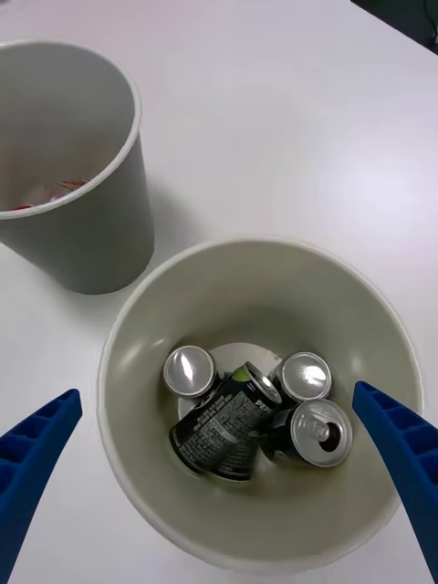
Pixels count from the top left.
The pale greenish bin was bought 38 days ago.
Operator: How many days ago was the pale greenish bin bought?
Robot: 38 days ago
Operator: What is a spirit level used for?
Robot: It is used to check whether a surface is perfectly horizontal or vertical.
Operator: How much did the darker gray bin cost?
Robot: Can't tell from the photo
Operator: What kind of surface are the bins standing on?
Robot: They are standing on a smooth white surface, like a tabletop.
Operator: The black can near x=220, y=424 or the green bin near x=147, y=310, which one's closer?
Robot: Going with the green bin.
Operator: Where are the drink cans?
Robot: Inside the pale greenish bin
